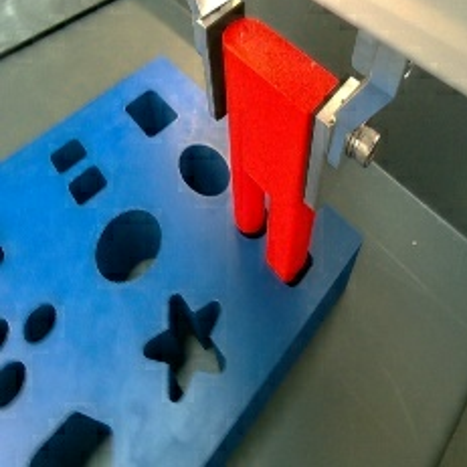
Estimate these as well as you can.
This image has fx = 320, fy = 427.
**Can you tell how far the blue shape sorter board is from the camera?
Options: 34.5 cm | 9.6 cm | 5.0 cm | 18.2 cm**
18.2 cm

